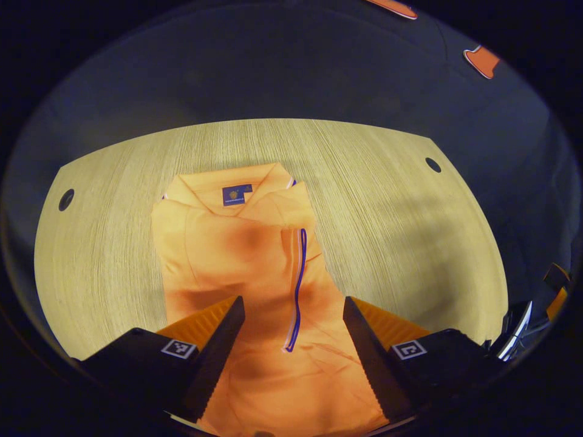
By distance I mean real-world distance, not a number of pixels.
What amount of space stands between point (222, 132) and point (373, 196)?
0.318m

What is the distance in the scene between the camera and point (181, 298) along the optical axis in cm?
16.6

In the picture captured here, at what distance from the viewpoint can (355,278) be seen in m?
0.221

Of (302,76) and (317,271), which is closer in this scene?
(317,271)

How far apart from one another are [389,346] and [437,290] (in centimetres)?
24.3

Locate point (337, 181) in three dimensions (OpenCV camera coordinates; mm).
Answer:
(74, -69, 304)

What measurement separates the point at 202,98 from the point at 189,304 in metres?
0.385

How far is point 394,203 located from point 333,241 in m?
0.147

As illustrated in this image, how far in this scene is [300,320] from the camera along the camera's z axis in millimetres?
175

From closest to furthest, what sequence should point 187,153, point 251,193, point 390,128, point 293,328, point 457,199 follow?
point 293,328 → point 251,193 → point 187,153 → point 457,199 → point 390,128

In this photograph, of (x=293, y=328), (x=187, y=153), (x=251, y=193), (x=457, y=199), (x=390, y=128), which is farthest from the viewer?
(x=390, y=128)

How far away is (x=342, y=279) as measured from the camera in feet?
0.717

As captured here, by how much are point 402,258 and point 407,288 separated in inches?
1.99

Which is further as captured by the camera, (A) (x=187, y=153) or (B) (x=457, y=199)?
(B) (x=457, y=199)

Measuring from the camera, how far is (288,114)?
377 millimetres

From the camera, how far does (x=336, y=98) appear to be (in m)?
0.338

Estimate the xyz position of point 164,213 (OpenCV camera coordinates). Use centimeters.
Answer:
(-16.5, -0.8, 21.3)

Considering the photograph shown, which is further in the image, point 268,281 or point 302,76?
point 302,76

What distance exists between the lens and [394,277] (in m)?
0.227

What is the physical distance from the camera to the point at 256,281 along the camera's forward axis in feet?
0.621

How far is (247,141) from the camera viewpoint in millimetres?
332

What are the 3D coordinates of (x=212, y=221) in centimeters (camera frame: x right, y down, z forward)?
(-9.4, 0.3, 21.7)

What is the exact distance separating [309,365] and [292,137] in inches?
16.30
